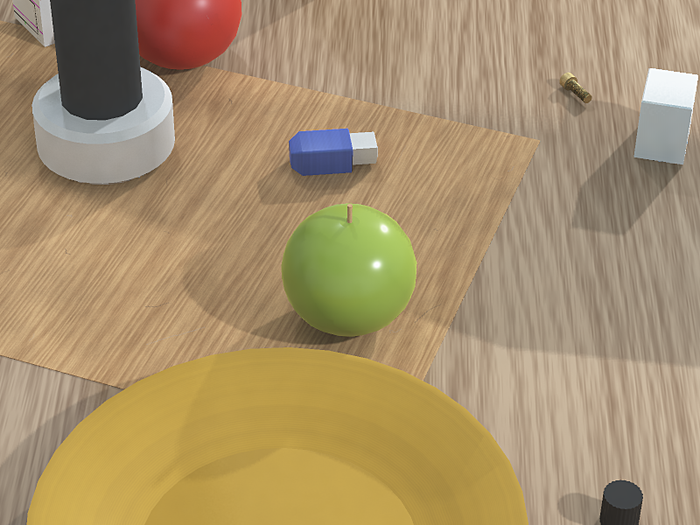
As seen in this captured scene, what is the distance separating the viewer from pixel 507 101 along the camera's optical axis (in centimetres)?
107.4

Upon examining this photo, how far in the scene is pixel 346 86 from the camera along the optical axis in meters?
1.084

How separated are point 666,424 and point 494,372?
87 millimetres

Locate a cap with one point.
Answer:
(621, 504)

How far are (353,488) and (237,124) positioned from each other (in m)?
0.294

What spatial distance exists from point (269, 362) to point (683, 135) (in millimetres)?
293

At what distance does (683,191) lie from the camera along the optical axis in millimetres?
1010

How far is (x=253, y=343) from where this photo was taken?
0.911 meters

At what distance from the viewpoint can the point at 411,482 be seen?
831 millimetres

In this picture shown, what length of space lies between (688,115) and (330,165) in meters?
0.199

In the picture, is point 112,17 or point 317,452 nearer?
point 317,452

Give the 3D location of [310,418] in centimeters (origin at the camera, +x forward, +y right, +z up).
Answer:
(85.8, -1.9, -7.4)

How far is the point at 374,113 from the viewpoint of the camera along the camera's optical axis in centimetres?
106.2

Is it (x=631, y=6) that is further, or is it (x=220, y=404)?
(x=631, y=6)

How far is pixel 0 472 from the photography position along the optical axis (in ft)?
2.769

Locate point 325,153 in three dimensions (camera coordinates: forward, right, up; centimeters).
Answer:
(100.7, -1.4, 6.0)

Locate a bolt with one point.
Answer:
(573,86)

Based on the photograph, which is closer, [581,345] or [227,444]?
[227,444]

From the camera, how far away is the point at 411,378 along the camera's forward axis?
85.7cm
